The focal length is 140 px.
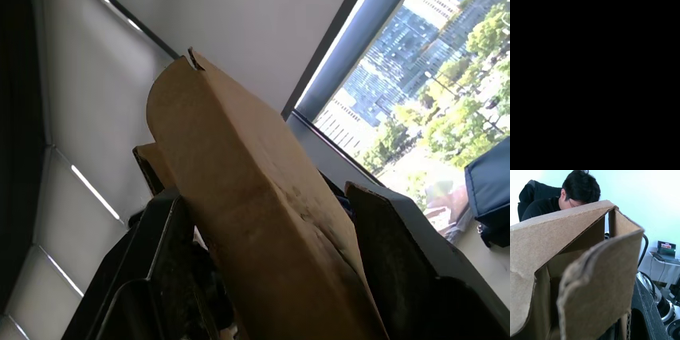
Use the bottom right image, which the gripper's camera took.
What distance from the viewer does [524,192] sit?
95.3cm

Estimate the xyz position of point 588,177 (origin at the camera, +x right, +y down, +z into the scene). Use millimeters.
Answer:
(-38, -446, 794)

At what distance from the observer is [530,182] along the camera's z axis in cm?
93.6

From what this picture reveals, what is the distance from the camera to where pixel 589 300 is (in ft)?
0.294

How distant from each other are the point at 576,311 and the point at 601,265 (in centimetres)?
3.5

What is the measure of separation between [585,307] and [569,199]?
2.768 feet

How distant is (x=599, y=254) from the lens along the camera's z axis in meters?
0.071

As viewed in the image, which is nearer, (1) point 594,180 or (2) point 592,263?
(2) point 592,263

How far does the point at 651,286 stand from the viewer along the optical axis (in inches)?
13.00

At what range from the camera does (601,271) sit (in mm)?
85

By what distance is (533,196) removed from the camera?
0.957 metres

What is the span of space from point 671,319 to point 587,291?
0.345 metres

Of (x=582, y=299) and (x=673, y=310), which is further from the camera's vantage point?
(x=673, y=310)

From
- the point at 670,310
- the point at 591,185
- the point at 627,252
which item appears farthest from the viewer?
the point at 591,185

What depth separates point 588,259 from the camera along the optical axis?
72mm

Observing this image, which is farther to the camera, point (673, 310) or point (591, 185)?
point (591, 185)

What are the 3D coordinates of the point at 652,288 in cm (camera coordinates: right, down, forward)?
(13.7, 8.0, 32.9)

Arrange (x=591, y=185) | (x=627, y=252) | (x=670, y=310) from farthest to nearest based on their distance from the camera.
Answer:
(x=591, y=185) → (x=670, y=310) → (x=627, y=252)

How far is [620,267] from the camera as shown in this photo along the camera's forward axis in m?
0.085

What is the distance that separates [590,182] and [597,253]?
83.6 centimetres

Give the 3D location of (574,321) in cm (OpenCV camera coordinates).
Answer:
(-1.3, 4.2, 8.8)
